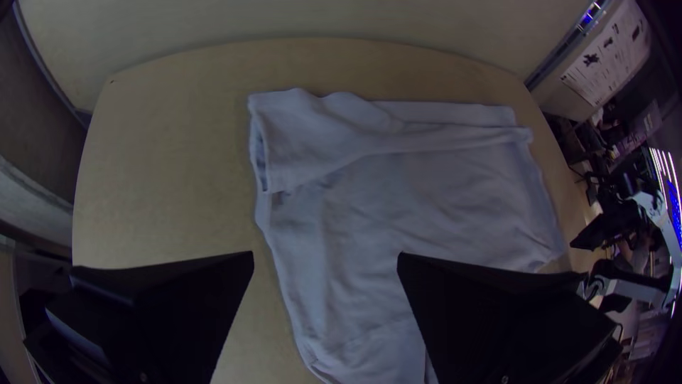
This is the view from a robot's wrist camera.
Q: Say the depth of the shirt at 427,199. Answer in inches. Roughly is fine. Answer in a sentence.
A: Along the camera's viewing axis, the shirt at 427,199 is 13 inches out.
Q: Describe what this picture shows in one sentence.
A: A pale bluish-grey garment lies partly folded on a light tan table, with two black gripper fingers reaching in from the bottom and a cluttered room visible at the right.
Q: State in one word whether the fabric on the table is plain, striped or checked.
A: Plain
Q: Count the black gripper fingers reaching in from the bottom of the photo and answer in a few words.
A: Two gripper fingers
